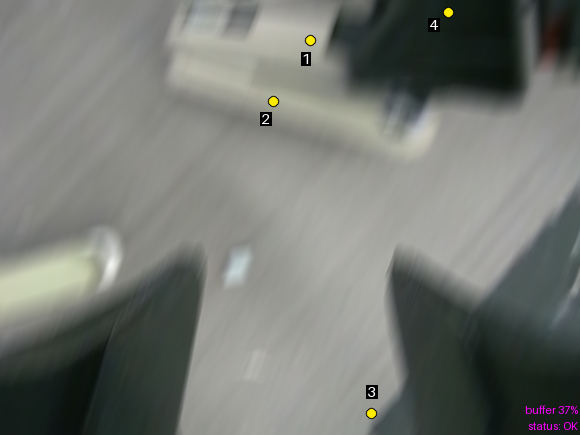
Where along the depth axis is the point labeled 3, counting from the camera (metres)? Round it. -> Approx. 0.34 m
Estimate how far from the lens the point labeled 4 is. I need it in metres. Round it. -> Approx. 0.16 m
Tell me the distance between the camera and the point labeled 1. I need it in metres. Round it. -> Approx. 0.21 m
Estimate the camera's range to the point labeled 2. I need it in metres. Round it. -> Approx. 0.25 m
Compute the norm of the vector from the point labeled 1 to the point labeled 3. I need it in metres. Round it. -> Approx. 0.27 m
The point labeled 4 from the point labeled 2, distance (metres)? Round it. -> Approx. 0.11 m
